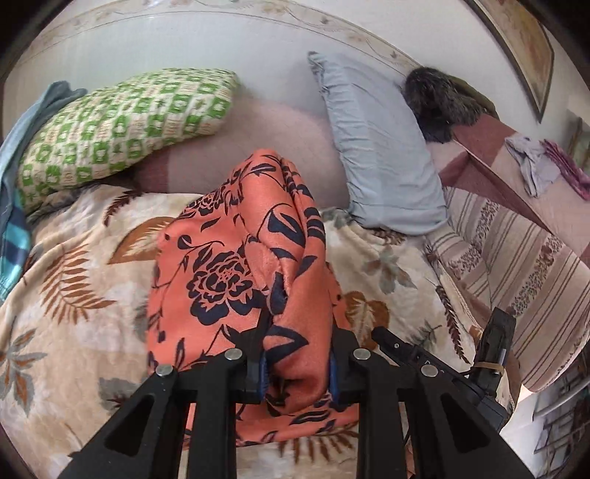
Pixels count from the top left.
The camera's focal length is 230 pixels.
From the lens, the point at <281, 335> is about 8.1 cm away.
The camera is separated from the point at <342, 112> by 48.5 cm.
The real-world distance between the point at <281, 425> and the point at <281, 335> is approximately 20.5 cm.
